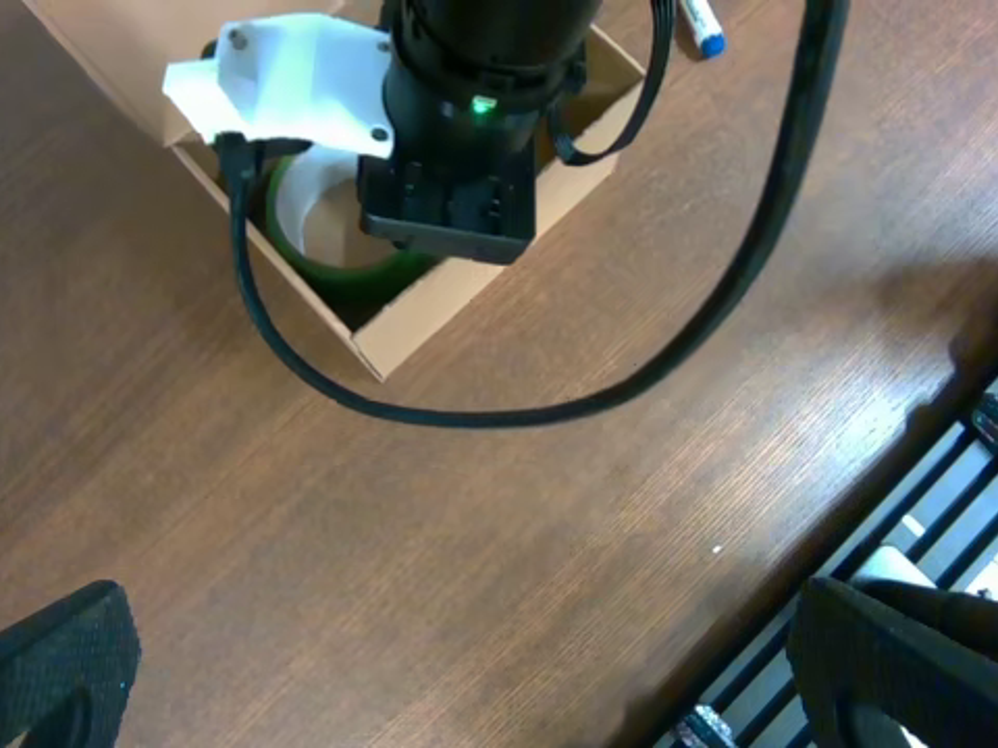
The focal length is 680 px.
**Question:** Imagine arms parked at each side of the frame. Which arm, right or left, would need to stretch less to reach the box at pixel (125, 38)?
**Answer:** Left.

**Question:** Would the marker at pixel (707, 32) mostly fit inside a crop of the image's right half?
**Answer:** Yes.

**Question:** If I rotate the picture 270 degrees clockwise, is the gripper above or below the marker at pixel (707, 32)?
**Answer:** Below.

